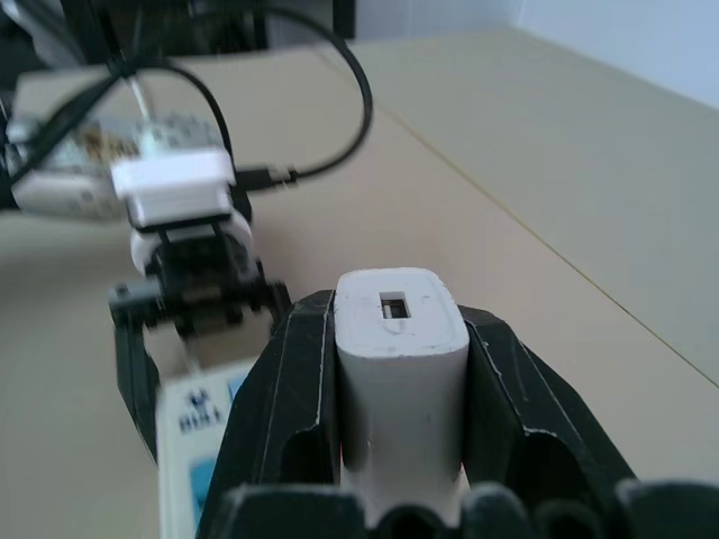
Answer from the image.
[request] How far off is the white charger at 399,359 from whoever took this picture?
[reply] 7 cm
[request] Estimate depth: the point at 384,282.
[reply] 9 cm
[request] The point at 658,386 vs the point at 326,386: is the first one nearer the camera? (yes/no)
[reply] No
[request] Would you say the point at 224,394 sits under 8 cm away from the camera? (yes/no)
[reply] No
